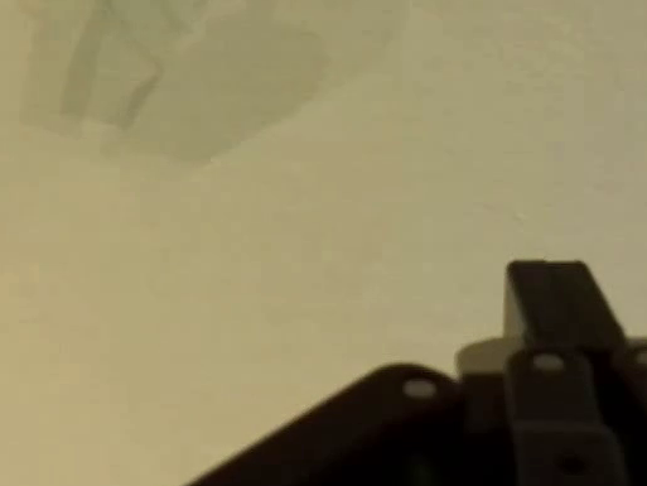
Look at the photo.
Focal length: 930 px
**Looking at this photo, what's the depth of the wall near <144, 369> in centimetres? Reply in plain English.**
Looks like 50.5cm.

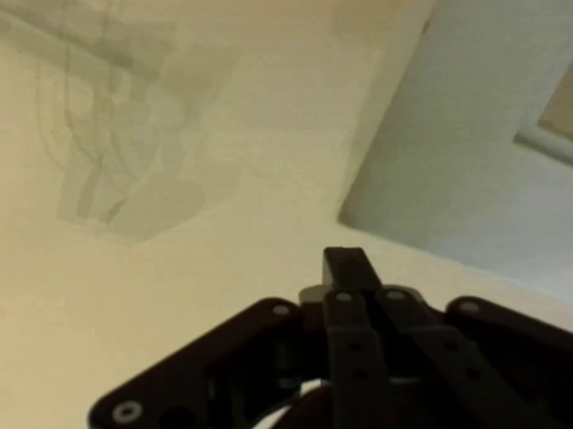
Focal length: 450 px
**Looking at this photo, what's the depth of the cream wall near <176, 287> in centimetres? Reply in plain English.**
Looks like 47.6cm.

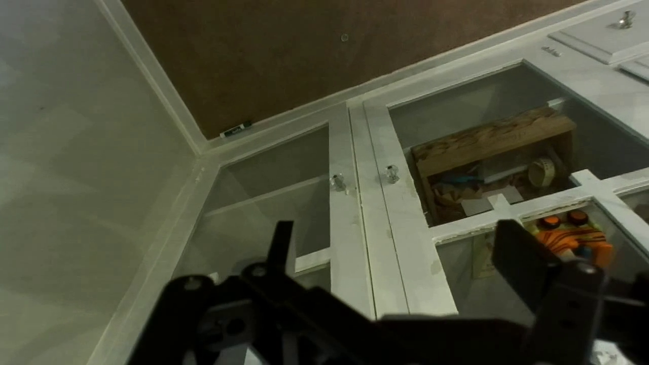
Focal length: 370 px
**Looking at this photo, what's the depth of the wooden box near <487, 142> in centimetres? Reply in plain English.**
Looks like 75.7cm.

